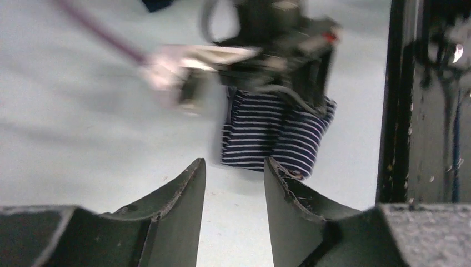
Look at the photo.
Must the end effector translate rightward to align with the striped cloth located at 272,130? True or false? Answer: True
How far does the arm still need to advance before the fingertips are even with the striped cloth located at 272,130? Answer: 9.1 cm
